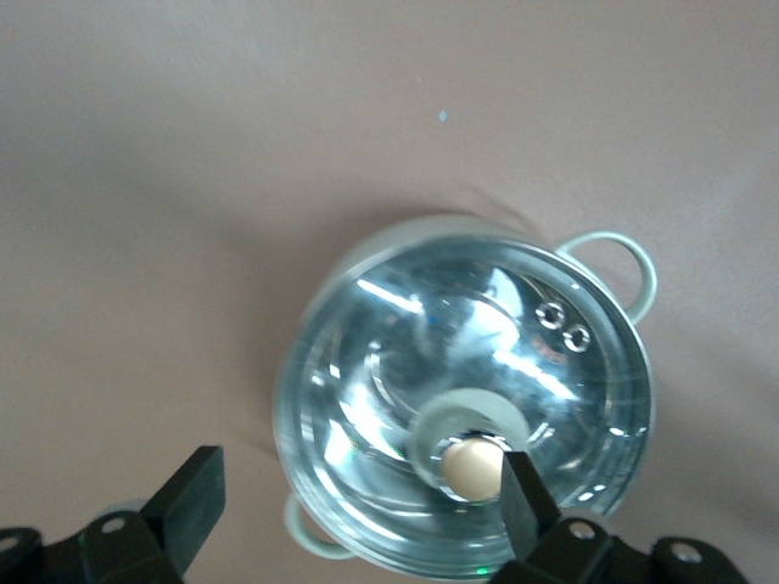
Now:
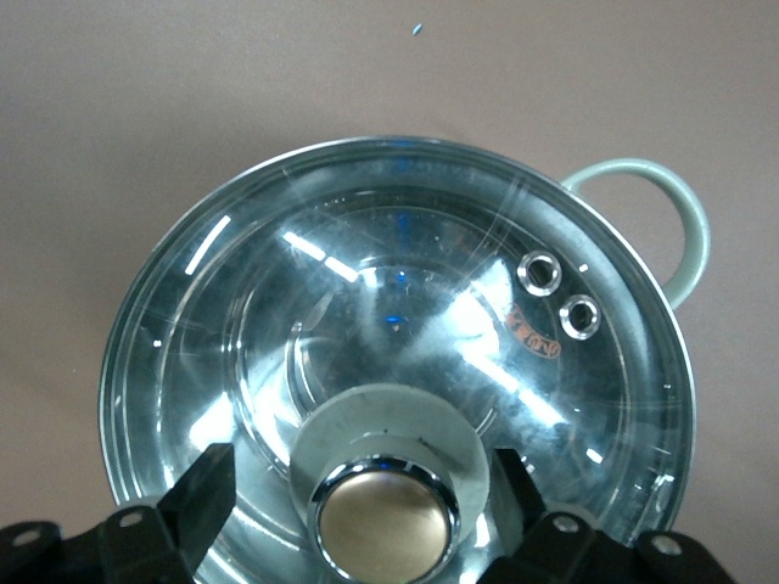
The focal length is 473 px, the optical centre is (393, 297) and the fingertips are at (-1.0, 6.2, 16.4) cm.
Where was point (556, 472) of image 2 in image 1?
[571, 435]
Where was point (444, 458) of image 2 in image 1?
[504, 427]
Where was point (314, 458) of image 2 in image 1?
[427, 435]
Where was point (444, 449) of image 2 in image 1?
[503, 423]
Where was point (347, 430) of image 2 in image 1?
[446, 417]
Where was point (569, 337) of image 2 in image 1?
[571, 351]
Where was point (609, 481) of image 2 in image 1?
[602, 433]
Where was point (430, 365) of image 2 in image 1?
[471, 364]
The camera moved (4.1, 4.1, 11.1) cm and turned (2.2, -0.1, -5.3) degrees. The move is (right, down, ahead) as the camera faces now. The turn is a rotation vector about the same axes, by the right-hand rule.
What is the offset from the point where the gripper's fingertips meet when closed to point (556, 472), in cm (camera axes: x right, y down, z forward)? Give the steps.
Same point in image 1: (571, 435)
Lens distortion: small
Without the rotation = (571, 435) rotated by (-2.2, 0.1, 5.3) degrees = (560, 471)
Disparity in x = 560 - 556 = 4 px, too small to triangulate
Depth ≈ 22.8 cm
Right of the camera = (x - centre x) * depth / focal length = (556 - 393) * 22.8 / 473 = 7.9 cm
Down from the camera = (y - centre y) * depth / focal length = (472 - 297) * 22.8 / 473 = 8.4 cm
From the fingertips = (right, down, depth) - fingertips = (7.9, 8.4, 22.8) - (-1.0, 6.2, 16.4) = (8.9, 2.2, 6.4) cm
Between the fingers? no
